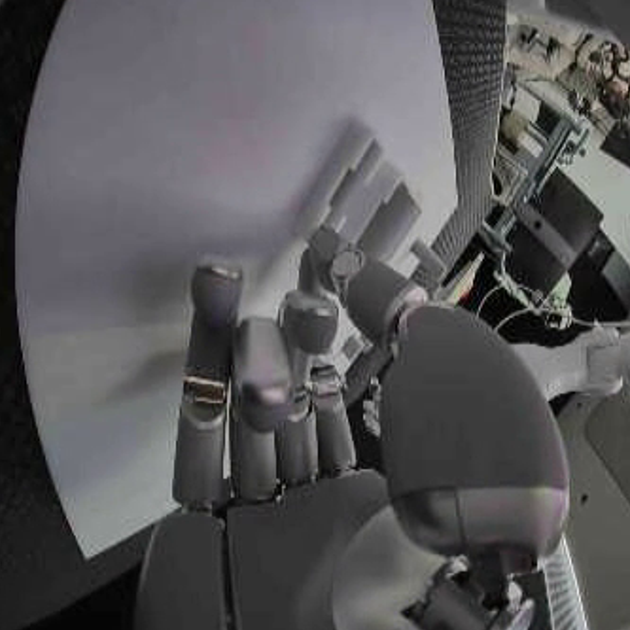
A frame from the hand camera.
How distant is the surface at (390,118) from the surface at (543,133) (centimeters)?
156
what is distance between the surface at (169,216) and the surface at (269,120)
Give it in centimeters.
4
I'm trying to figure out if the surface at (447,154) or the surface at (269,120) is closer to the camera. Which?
surface at (269,120)
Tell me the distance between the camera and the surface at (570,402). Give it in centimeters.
198
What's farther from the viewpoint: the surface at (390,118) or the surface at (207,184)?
surface at (390,118)
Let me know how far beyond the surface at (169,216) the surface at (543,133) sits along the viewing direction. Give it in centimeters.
79
